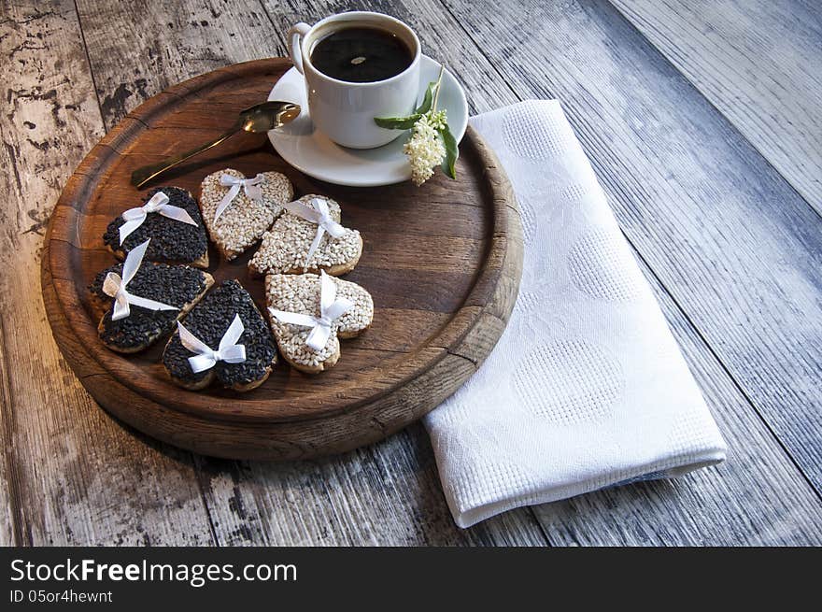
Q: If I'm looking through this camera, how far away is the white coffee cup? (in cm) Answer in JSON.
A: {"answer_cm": 71.5}
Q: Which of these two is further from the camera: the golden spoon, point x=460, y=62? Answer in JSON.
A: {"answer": "point x=460, y=62"}
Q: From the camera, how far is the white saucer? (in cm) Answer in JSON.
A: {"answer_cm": 75.9}
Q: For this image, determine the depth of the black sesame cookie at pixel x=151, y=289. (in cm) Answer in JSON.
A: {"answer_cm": 69.5}
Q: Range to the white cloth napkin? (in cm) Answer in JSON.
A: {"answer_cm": 72.8}
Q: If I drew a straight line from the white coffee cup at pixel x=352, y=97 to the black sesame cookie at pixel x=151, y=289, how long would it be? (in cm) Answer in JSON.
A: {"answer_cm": 17.0}
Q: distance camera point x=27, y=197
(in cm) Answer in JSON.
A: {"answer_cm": 80.8}
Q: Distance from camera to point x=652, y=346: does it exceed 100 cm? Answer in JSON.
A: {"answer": false}
